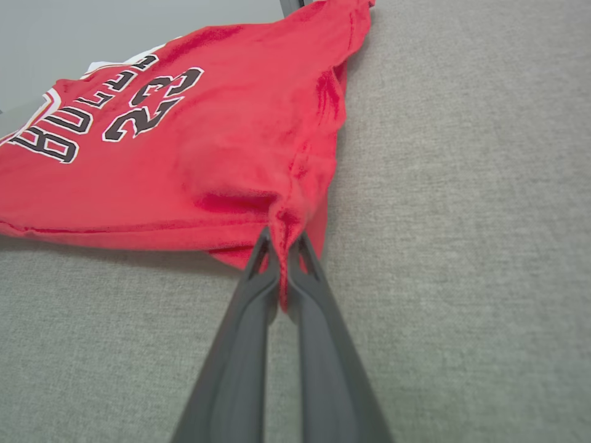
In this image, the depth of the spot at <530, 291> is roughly 0.11 m.
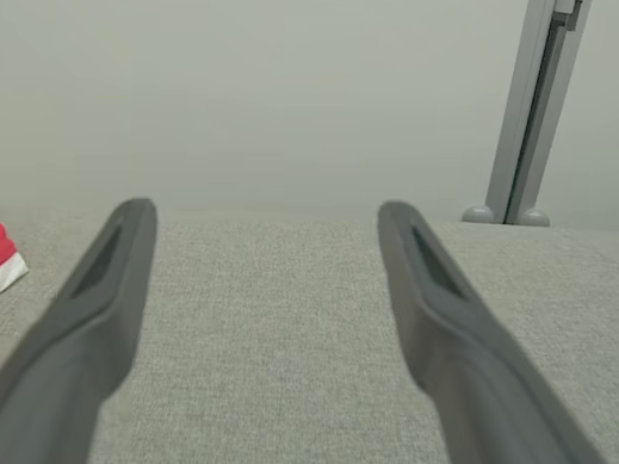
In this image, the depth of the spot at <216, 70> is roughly 0.68 m.
